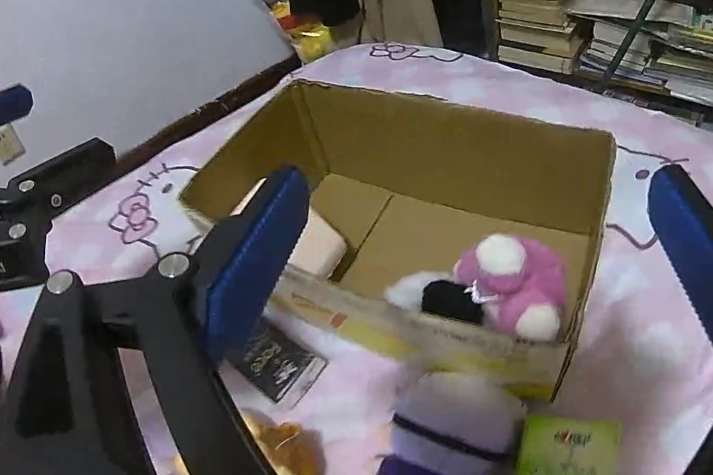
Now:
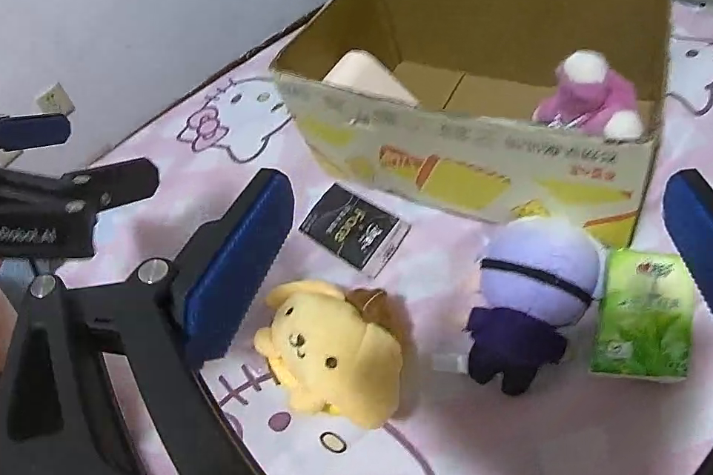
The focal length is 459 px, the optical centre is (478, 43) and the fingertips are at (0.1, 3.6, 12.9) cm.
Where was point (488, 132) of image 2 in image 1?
[391, 314]
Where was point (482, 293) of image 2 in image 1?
[394, 447]
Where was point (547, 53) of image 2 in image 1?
[481, 181]
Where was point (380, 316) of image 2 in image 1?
[291, 459]
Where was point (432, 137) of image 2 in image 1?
[339, 302]
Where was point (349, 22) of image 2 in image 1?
[272, 137]
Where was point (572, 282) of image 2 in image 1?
[483, 448]
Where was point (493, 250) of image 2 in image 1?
[404, 410]
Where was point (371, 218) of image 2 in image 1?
[287, 353]
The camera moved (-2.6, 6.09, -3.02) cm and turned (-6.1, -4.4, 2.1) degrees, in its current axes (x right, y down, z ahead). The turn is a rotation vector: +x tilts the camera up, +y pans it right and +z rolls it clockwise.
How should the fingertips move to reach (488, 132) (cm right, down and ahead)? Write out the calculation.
Same point in image 1: (391, 314)
Lens distortion: too large to triangulate
Estimated depth ~ 22.7 cm
Right of the camera = (x - centre x) * depth / focal length = (488 - 478) * 22.7 / 459 = 0.5 cm
Down from the camera = (y - centre y) * depth / focal length = (132 - 43) * 22.7 / 459 = 4.4 cm
From the fingertips = (right, down, depth) - fingertips = (0.5, 4.4, 22.7) - (0.1, 3.6, 12.9) = (0.4, 0.8, 9.8) cm
If I closed now, would that point be between the fingertips? no
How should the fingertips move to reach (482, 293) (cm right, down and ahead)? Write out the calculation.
Same point in image 1: (394, 447)
Lens distortion: too large to triangulate
Estimated depth ~ 22.9 cm
Right of the camera ~ 0.3 cm
Down from the camera ~ 14.0 cm
From the fingertips = (right, down, depth) - fingertips = (0.3, 14.0, 22.9) - (0.1, 3.6, 12.9) = (0.2, 10.4, 10.0) cm
If I closed now, would that point be between the fingertips? no
